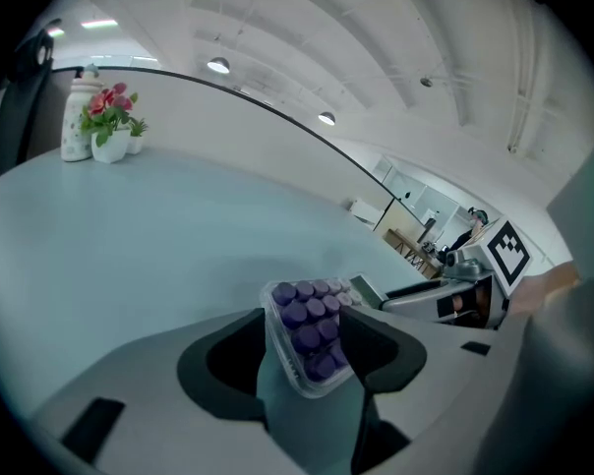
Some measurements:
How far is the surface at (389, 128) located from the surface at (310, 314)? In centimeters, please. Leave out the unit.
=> 494.6
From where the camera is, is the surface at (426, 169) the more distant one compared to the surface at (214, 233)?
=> yes
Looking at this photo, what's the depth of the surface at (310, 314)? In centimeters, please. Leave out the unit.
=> 9.9
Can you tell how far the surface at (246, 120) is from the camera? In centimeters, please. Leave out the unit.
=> 41.8
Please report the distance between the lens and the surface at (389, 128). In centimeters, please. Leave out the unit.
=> 308.6
